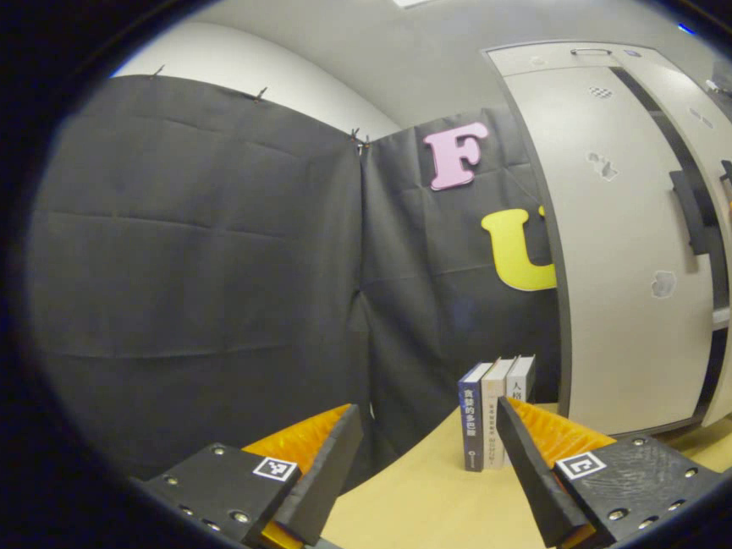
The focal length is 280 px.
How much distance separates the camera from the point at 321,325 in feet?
2.923

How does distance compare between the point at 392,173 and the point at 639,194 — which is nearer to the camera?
the point at 639,194

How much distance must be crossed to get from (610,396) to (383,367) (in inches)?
33.14

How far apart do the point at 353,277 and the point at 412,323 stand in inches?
11.55

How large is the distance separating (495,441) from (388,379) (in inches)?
23.80

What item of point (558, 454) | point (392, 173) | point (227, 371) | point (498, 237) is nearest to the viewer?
point (558, 454)

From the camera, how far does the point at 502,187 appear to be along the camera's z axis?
0.816 meters

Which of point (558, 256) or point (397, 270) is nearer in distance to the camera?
point (558, 256)

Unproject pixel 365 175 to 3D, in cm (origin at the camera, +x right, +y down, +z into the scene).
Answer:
(-2.0, -48.0, 109.7)

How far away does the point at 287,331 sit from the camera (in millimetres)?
800

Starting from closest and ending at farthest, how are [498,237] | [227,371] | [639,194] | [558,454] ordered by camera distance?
[558,454]
[639,194]
[227,371]
[498,237]

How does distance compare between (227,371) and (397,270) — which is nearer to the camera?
(227,371)

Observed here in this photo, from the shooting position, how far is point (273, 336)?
30.14 inches

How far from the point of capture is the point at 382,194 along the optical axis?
105.2 centimetres

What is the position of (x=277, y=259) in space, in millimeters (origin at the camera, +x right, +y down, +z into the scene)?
(-281, -53, 819)

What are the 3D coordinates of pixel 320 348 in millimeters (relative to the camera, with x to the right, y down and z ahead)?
(-160, 274, 867)

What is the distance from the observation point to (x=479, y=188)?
0.861m

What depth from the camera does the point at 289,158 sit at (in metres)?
0.885

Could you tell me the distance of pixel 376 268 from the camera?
104.2 cm

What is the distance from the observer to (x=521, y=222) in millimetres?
782

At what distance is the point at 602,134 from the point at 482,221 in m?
0.607

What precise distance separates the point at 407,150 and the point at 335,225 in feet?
1.524

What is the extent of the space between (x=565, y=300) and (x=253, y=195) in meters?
0.863
